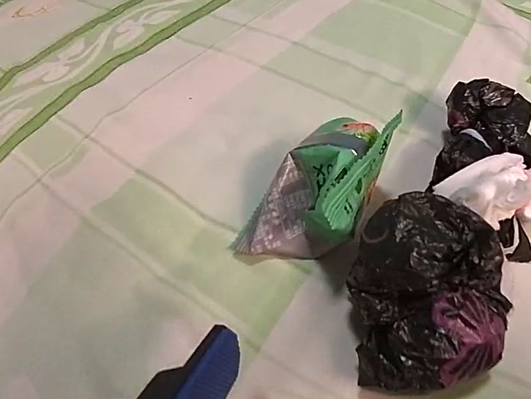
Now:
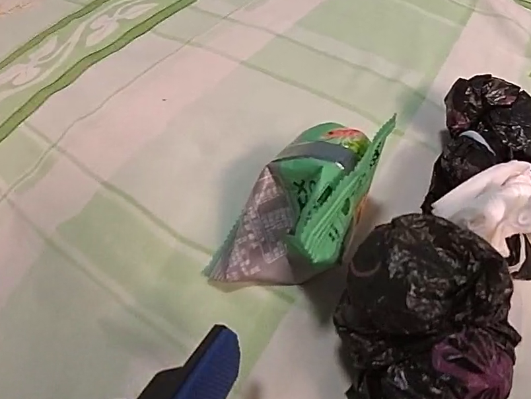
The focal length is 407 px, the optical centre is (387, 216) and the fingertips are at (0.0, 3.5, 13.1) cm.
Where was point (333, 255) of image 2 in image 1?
[348, 226]
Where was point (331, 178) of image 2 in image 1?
[346, 161]
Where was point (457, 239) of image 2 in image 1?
[454, 213]
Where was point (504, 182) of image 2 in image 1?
[498, 171]
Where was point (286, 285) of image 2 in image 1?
[304, 259]
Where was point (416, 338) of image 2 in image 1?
[418, 296]
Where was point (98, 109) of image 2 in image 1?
[128, 105]
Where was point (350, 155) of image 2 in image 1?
[362, 143]
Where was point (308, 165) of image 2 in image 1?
[326, 151]
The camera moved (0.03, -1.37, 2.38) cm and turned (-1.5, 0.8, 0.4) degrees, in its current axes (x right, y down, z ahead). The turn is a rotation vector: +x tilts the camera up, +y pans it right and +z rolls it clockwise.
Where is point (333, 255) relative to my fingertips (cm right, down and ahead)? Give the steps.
Same point in image 1: (348, 226)
Lens distortion: small
With the camera's turn undone = (348, 226) rotated by (1.5, -0.8, -0.4) degrees = (342, 216)
Disparity in y = 216 − 255 = -39 px
Pixels from centre = 216 − 216 = 0 px
Depth = (focal length × move down − pixels from centre × move ahead) ÷ disparity = (407 × (-1.37) − 0 × 2.38) ÷ (-39) = (-557.59 − 0) ÷ (-39) = -557.59 ÷ (-39) = 14.3 cm
Right of the camera = (x − centre x) × depth ÷ focal length = (333 − 387) × 14.3 ÷ 407 = -1.9 cm
Down from the camera = (y − centre y) × depth ÷ focal length = (255 − 216) × 14.3 ÷ 407 = 1.4 cm
From the fingertips = (right, down, depth) − fingertips = (-1.9, 1.4, 14.3) − (0.0, 3.5, 13.1) = (-1.9, -2.1, 1.2) cm
Between the fingers? no
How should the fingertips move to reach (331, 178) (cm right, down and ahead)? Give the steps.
Same point in image 1: (346, 161)
Lens distortion: small
With the camera's turn undone = (346, 161) rotated by (1.5, -0.8, -0.4) degrees = (340, 150)
Disparity in y = 150 − 178 = -28 px
Pixels from centre = 150 − 216 = -66 px
Depth = (focal length × move down − pixels from centre × move ahead) ÷ disparity = (407 × (-1.37) − (-66) × 2.38) ÷ (-28) = (-557.59 − (-157.08)) ÷ (-28) = -400.51 ÷ (-28) = 14.3 cm
Right of the camera = (x − centre x) × depth ÷ focal length = (331 − 387) × 14.3 ÷ 407 = -2.0 cm
Down from the camera = (y − centre y) × depth ÷ focal length = (178 − 216) × 14.3 ÷ 407 = -1.3 cm
From the fingertips = (right, down, depth) − fingertips = (-2.0, -1.3, 14.3) − (0.0, 3.5, 13.1) = (-2.0, -4.8, 1.2) cm
Between the fingers? no
